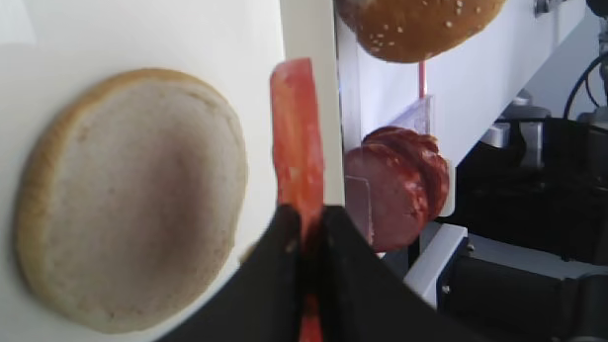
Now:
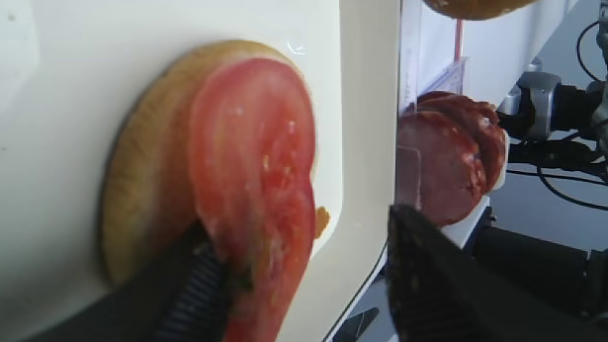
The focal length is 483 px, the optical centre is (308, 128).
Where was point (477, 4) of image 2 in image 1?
[402, 50]
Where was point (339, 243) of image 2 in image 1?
hidden
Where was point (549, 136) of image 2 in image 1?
[540, 167]
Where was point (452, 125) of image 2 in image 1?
[394, 156]
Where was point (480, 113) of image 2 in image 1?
[424, 145]
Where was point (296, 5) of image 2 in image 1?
[239, 55]
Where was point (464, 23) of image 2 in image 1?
[423, 64]
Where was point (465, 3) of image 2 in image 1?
[392, 49]
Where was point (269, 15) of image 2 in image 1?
[212, 65]
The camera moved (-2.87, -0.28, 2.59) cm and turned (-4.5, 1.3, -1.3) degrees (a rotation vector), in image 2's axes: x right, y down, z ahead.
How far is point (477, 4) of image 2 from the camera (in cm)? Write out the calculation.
Match in image 1: (402, 50)
Lens distortion: small
Without the rotation = (402, 50) rotated by (4.5, -1.3, 1.3) degrees = (394, 13)
Disparity in x = 394 - 477 = -83 px
Pixels from centre = 394 - 308 = 86 px
Depth = (focal length × move right - pixels from centre × move ahead) / disparity = (483 × (-2.87) - 86 × 2.59) / (-83) = (-1386.21 - 222.74) / (-83) = -1608.95 / (-83) = 19.4 cm
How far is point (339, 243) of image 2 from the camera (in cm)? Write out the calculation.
Match in image 1: hidden, so can't triangulate
Estimated depth ≈ 23.8 cm
